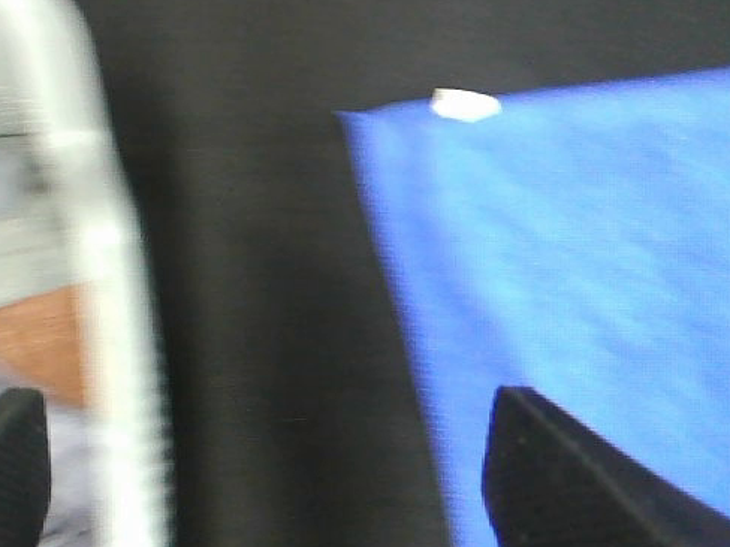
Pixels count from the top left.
Compute the lateral displacement of the grey basket located at (106, 265) from the center of the fingertips.
Left 5.7 cm.
How much space is there between your fingertips and the tag located at (465, 105)?
36.3 cm.
the depth at the grey basket located at (106, 265)?
27.4 cm.
